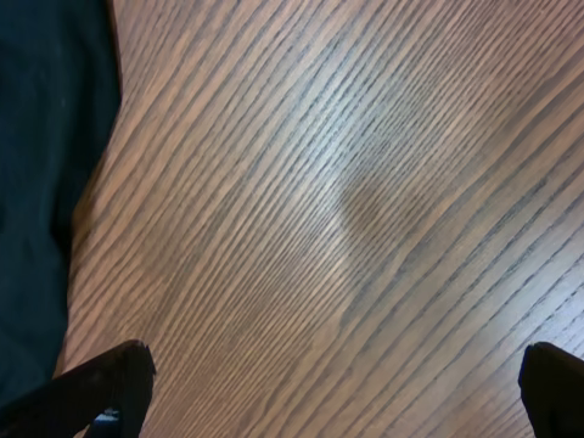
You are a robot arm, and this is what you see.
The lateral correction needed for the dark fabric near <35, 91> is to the left.
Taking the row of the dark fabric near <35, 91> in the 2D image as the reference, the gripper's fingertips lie below it.
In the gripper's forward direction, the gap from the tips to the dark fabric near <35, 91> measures 6.8in.
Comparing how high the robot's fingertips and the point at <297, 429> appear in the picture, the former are higher.
